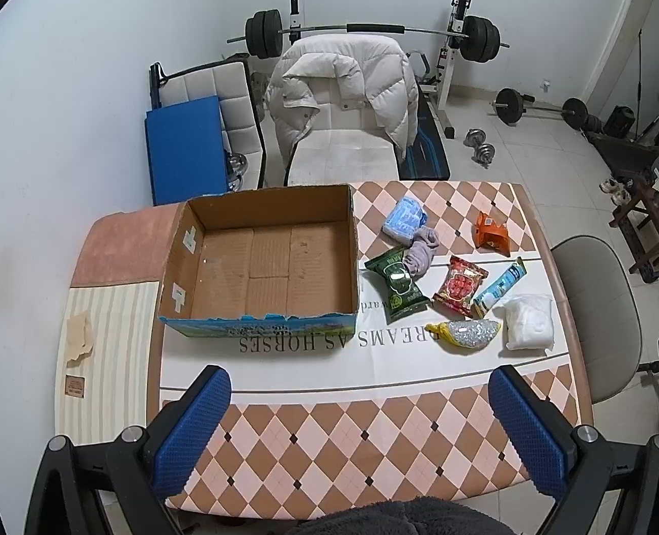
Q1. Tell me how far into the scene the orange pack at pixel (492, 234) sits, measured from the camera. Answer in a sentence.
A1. In camera coordinates, the orange pack at pixel (492, 234) has a depth of 59.6 centimetres.

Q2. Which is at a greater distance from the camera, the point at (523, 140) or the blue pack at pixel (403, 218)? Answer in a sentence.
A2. Between the point at (523, 140) and the blue pack at pixel (403, 218), the more distant from the lens is the point at (523, 140).

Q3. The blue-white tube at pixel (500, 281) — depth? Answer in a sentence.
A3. Looking through the camera, the blue-white tube at pixel (500, 281) is about 55.6 centimetres away.

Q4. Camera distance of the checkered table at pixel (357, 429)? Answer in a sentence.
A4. By my estimate, the checkered table at pixel (357, 429) is 47.1 centimetres from the camera.

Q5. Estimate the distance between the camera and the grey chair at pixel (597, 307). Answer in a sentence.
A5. The z-distance from the camera to the grey chair at pixel (597, 307) is 47.5 centimetres.

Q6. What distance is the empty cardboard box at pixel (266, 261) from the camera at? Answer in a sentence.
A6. The distance between the lens and the empty cardboard box at pixel (266, 261) is 62.6 centimetres.

